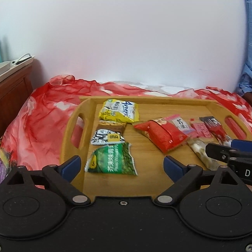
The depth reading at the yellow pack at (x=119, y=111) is 281 millimeters.
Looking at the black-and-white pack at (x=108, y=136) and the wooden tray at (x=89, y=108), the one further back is the wooden tray.
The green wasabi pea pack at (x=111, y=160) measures 60 millimeters across.
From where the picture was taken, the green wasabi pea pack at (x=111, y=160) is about 194 millimeters away.
